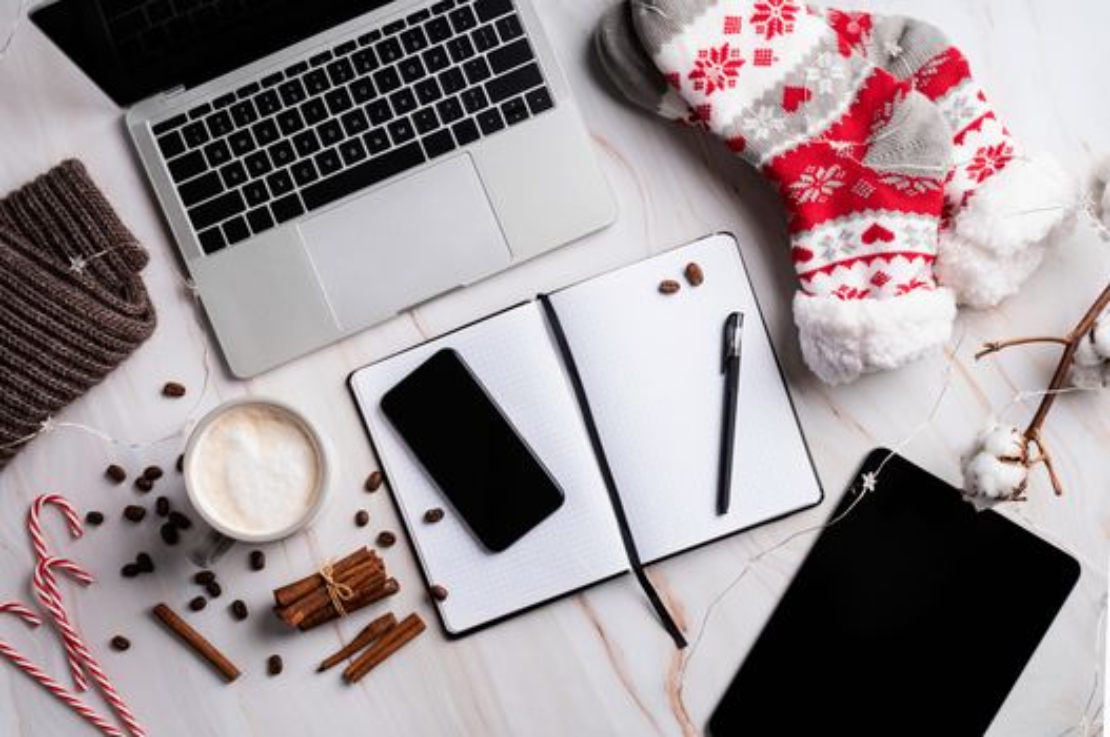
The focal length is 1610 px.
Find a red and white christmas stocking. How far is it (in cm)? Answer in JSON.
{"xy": [982, 161], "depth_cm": 115.7}
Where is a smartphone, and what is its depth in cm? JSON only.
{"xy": [472, 451], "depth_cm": 118.4}
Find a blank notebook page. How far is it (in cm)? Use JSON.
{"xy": [550, 439], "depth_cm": 118.6}
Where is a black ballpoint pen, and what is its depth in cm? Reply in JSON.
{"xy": [729, 409], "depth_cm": 117.5}
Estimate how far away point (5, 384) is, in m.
1.147
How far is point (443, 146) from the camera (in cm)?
116.8
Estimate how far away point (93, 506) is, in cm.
119.9
